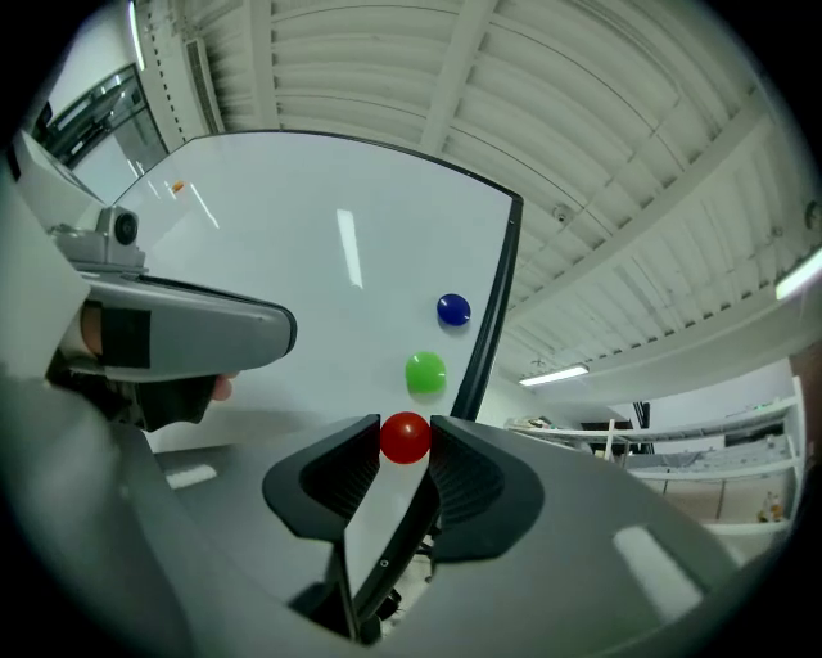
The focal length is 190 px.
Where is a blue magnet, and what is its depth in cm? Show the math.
Pixel: (452, 307)
Edge pixels: (437, 309), (469, 309)
Span in the image = 469 − 437 = 32 px
True span ≈ 2.7 cm
Depth = focal length × true span / span in the image = 190 × 2.7 / 32 = 16.0 cm
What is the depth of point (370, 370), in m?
0.137
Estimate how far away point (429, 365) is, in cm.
13.6
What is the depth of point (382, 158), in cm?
26.3
